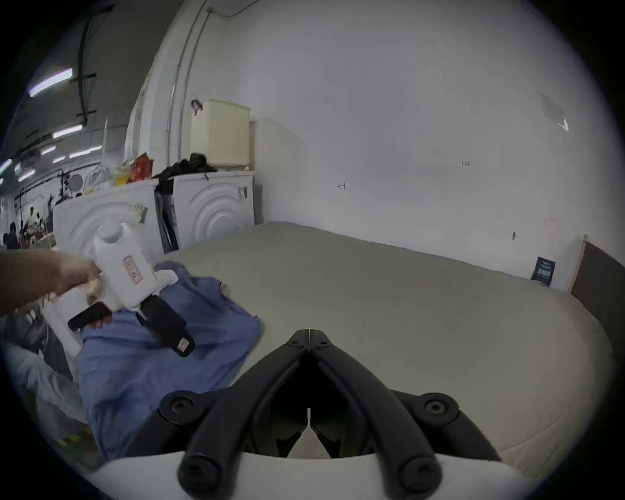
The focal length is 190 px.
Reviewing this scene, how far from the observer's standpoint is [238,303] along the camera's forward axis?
40.1 cm

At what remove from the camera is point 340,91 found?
31.08 inches

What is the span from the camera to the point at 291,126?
1.023 metres

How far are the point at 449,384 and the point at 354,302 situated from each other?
0.280m

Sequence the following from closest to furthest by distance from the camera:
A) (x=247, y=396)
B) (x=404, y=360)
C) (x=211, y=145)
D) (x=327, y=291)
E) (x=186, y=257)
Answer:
(x=247, y=396) < (x=404, y=360) < (x=327, y=291) < (x=186, y=257) < (x=211, y=145)

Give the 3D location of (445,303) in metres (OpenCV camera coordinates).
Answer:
(0.365, 0.144, 0.410)

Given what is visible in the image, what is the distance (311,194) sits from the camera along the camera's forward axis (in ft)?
3.621

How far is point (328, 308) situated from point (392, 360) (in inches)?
7.21

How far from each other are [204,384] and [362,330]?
0.983ft

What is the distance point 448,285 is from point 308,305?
0.463m

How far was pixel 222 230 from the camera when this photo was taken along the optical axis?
103.8cm

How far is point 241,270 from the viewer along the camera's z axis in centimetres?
55.6

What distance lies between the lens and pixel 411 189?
2.613 feet

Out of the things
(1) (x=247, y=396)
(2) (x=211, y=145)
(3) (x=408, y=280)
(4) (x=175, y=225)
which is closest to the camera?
(1) (x=247, y=396)

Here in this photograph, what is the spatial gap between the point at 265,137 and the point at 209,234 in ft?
2.586

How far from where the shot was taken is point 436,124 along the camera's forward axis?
0.617m

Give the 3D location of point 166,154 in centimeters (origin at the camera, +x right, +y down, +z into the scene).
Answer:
(-132.4, -86.8, 117.7)

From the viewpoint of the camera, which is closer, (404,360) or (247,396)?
(247,396)

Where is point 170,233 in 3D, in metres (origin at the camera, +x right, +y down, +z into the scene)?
(-0.764, -0.093, 0.803)

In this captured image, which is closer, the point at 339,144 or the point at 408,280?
the point at 408,280

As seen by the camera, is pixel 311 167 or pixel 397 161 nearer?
pixel 397 161

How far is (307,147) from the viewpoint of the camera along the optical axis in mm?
1018

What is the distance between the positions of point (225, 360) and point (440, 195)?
1.001m
